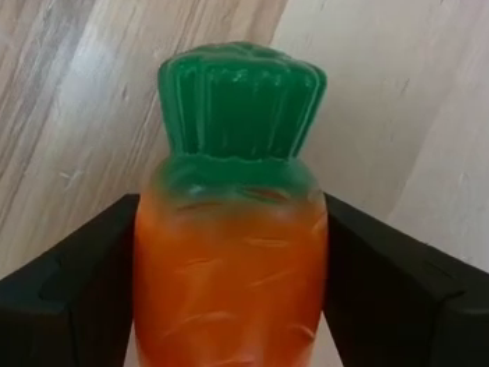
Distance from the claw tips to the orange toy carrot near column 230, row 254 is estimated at 3.0 cm.
